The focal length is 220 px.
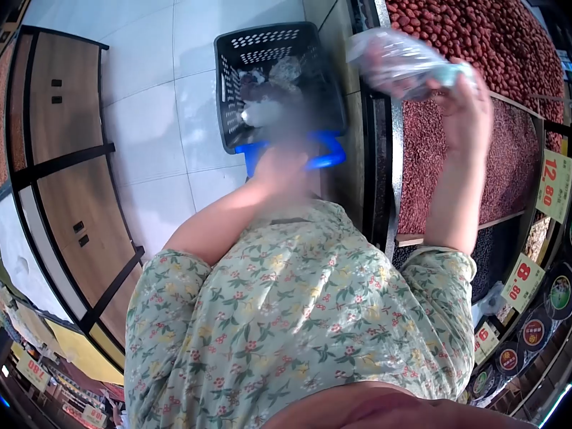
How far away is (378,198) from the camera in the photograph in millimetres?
560

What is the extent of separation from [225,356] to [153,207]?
4.943ft

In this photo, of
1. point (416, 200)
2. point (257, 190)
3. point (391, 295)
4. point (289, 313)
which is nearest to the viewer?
point (289, 313)

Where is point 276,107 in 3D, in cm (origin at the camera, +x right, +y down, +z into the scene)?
(-4.5, -49.2, 93.1)

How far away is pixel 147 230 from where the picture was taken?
142.9 centimetres

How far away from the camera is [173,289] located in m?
0.22

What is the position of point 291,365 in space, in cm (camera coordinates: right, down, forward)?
(0.4, 12.4, 15.0)

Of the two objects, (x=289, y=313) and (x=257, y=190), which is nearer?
(x=289, y=313)

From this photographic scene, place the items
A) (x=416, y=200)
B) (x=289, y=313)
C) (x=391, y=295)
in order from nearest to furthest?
(x=289, y=313)
(x=391, y=295)
(x=416, y=200)

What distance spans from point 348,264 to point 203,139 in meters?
1.23

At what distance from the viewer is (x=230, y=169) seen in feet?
4.21

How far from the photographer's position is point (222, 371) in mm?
139

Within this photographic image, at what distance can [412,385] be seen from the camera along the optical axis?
125 millimetres

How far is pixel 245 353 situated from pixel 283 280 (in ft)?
0.31

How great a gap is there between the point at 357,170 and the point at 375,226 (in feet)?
0.62

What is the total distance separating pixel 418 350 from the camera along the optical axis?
0.503 feet

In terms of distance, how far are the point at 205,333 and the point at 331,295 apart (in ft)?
0.42

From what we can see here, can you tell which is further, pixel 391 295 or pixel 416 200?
pixel 416 200

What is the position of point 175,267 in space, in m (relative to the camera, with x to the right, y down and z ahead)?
(-0.136, 0.067, 0.243)

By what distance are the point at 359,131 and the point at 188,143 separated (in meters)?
1.06

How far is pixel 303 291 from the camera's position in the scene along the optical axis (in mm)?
223

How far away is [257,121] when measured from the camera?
0.96 metres
